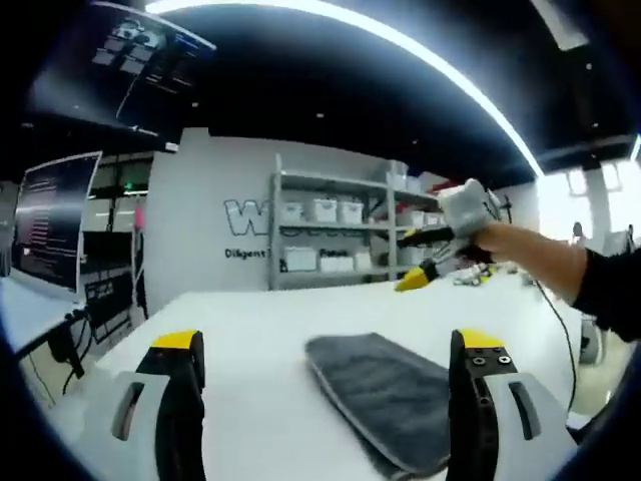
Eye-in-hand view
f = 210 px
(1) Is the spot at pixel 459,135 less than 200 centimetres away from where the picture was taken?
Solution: no
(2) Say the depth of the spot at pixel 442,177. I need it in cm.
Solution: 431.8 centimetres
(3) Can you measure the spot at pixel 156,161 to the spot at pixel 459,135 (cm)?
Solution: 453.0 centimetres
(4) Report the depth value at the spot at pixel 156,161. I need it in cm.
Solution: 200.1 centimetres
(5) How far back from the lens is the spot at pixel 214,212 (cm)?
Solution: 243.3 centimetres
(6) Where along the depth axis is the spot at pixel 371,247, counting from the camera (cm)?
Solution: 327.0 centimetres
